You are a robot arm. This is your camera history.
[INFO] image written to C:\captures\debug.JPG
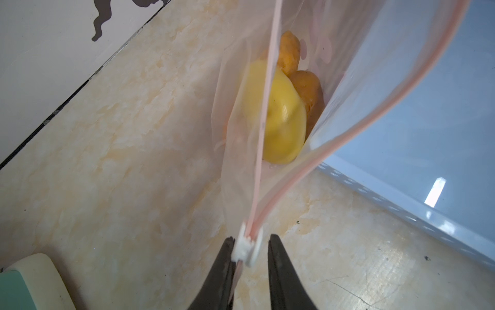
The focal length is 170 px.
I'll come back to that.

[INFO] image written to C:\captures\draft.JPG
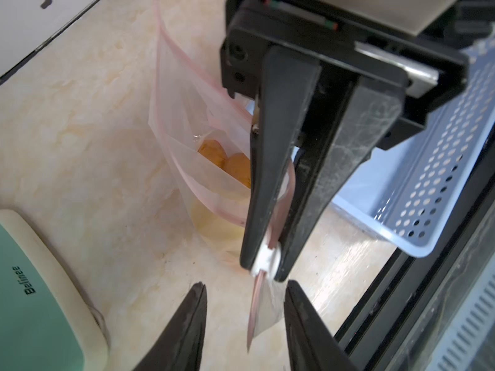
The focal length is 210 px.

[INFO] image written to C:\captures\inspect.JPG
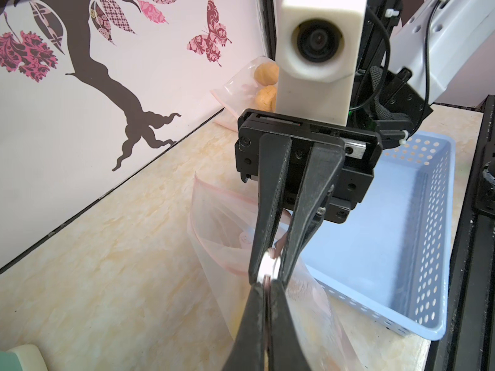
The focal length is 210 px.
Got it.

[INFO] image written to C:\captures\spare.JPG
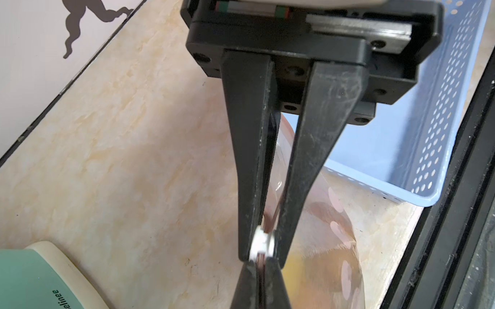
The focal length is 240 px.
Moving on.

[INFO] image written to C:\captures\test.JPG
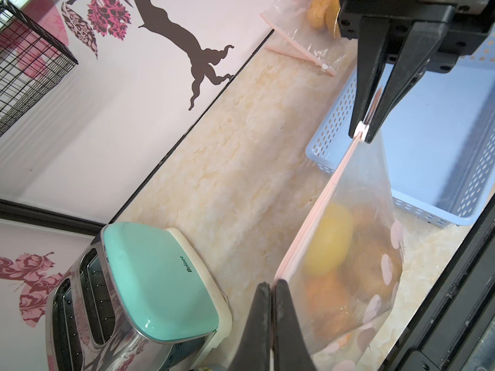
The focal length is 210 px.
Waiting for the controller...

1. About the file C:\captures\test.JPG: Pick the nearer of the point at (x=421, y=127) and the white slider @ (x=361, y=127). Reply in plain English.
In the depth comparison of the point at (x=421, y=127) and the white slider @ (x=361, y=127), the closer one is the white slider @ (x=361, y=127).
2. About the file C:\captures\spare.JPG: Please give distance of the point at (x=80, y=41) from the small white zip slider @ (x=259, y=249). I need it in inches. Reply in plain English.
The distance of the point at (x=80, y=41) from the small white zip slider @ (x=259, y=249) is about 26.7 inches.
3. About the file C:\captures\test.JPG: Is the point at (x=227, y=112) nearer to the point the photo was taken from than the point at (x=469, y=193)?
no
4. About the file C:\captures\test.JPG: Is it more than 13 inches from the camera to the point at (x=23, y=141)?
yes
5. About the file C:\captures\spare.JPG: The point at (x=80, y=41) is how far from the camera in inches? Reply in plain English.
Relative to the camera, the point at (x=80, y=41) sits at a depth of 22.5 inches.
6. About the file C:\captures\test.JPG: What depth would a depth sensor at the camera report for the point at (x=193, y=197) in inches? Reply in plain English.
The estimated depth of the point at (x=193, y=197) from the camera is 23.2 inches.
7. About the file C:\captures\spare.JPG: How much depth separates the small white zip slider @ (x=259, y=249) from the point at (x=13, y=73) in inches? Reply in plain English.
The point at (x=13, y=73) is more remote from the camera than the small white zip slider @ (x=259, y=249) by 16.0 inches.
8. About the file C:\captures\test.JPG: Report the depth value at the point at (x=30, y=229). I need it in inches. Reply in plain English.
The image puts the point at (x=30, y=229) at a depth of 22.7 inches.
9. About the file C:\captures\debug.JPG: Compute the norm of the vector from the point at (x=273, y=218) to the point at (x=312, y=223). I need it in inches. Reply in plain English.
The distance from the point at (x=273, y=218) to the point at (x=312, y=223) is 1.8 inches.
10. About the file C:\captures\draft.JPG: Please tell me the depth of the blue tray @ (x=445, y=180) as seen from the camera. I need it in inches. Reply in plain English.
The blue tray @ (x=445, y=180) is at a depth of 9.9 inches.
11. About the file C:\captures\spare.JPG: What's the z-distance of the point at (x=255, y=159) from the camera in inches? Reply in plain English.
The point at (x=255, y=159) lies at roughly 3.8 inches from the camera.
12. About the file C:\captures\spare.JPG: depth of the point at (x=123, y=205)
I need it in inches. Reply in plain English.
Measured from the camera, the point at (x=123, y=205) is 17.0 inches away.
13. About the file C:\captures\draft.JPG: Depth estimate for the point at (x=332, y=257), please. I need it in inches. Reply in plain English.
In camera coordinates, the point at (x=332, y=257) has a depth of 11.9 inches.
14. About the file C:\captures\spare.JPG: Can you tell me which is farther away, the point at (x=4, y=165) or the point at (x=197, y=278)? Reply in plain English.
Measured from the camera, the farther of the point at (x=4, y=165) and the point at (x=197, y=278) is the point at (x=4, y=165).
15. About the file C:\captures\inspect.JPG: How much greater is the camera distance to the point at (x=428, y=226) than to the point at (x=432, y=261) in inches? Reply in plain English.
The depth gap between the point at (x=432, y=261) and the farther point at (x=428, y=226) is 2.1 inches.
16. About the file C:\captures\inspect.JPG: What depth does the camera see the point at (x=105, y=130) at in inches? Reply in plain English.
From the look of it, the point at (x=105, y=130) is 22.7 inches from the camera.
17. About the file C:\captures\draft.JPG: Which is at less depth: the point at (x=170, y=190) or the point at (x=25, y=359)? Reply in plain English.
Between the point at (x=170, y=190) and the point at (x=25, y=359), the lens is nearest to the point at (x=25, y=359).
